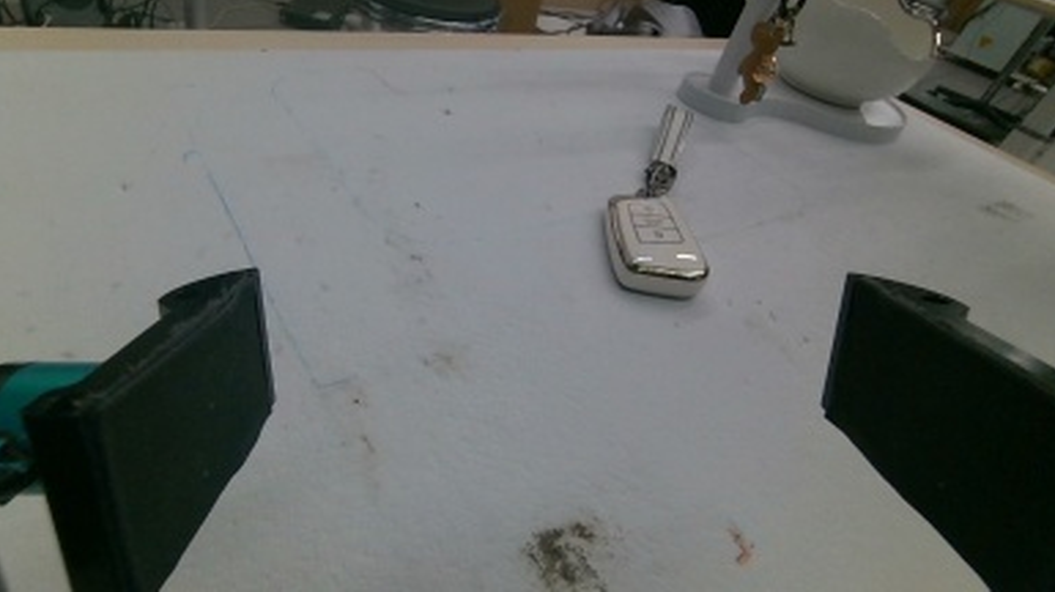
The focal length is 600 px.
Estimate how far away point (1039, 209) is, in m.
0.47
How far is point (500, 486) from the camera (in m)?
0.17
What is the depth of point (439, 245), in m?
0.26
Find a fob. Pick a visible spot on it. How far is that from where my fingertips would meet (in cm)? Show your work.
Where the fingertips would meet: at (538, 302), depth ≈ 11.4 cm
Fob: at (656, 253), depth ≈ 26.1 cm
Forward = object depth - fingertip depth = 26.1 - 11.4 = 14.7 cm
Right of the fingertips ≈ 6.4 cm
Down from the fingertips ≈ -1.2 cm
Total distance = √(forward² + right² + down²) = √(14.7² + 6.4² + (-1.2)²) = 16.1 cm
